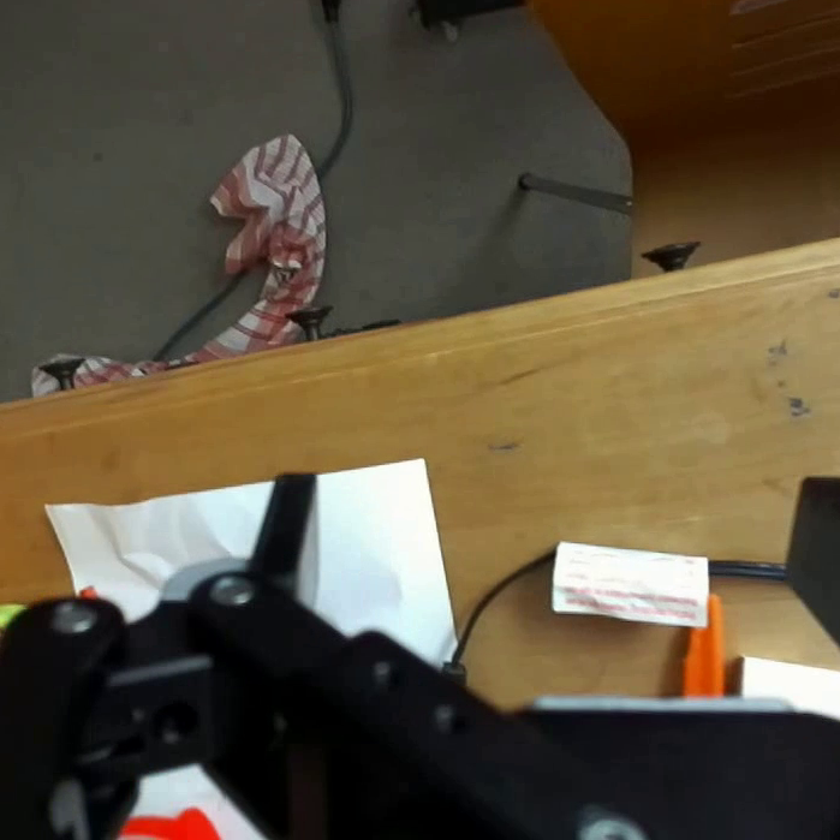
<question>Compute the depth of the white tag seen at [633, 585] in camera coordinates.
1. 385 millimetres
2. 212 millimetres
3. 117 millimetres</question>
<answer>1.</answer>
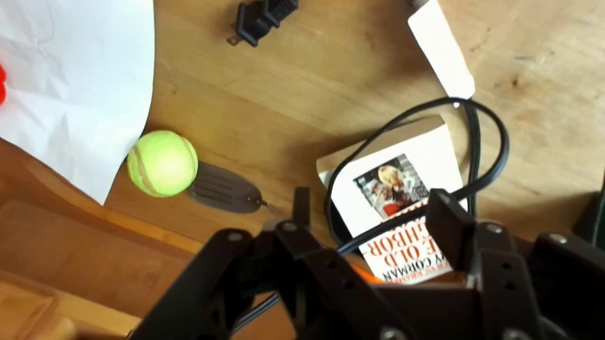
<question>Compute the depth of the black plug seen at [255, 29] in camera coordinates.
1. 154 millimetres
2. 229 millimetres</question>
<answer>2.</answer>
